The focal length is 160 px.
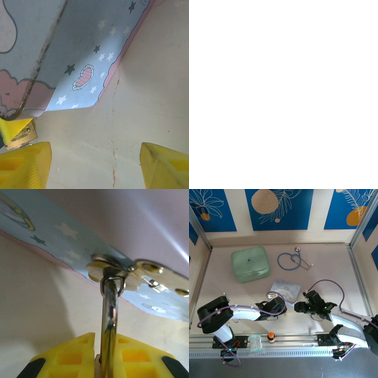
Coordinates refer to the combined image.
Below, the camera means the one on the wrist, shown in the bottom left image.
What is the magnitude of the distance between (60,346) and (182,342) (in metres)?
0.151

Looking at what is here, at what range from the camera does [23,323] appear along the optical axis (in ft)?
0.267

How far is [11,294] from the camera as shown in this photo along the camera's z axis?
7.8cm

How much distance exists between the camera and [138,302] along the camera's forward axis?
0.363 ft

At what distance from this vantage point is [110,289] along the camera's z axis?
0.205 feet

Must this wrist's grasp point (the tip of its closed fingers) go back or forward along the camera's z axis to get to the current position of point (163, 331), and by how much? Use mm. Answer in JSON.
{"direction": "forward", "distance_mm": 54}

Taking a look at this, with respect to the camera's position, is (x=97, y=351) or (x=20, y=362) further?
(x=97, y=351)

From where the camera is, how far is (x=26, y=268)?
0.080 meters

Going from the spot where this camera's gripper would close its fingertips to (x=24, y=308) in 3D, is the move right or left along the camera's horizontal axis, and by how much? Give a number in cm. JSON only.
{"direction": "left", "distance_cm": 4.1}

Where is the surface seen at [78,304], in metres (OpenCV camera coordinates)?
(-0.010, 0.013, 0.097)

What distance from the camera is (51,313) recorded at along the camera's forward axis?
0.291 feet

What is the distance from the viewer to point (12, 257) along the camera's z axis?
0.251 ft

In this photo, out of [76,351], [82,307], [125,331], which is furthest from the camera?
[125,331]

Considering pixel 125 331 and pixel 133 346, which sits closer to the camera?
pixel 133 346

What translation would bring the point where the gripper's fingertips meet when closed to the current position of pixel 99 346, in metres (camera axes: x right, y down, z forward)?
(-0.002, 0.008, 0.013)

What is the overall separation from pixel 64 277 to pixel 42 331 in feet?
0.106

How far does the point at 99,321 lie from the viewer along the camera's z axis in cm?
10.6

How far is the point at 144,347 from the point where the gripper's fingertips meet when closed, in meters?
0.029

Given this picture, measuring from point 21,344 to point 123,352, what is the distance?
5.3cm

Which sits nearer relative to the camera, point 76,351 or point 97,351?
point 76,351

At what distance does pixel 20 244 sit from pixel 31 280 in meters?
0.019

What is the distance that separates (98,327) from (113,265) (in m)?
0.059

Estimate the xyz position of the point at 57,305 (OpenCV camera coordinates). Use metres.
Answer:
(-0.022, 0.013, 0.090)

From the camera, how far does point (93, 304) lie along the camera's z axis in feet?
0.338

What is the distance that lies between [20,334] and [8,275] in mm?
31

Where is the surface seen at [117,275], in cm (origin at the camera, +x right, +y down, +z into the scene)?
(1.0, -0.3, 6.5)

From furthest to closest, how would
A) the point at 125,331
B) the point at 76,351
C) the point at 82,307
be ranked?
the point at 125,331, the point at 82,307, the point at 76,351
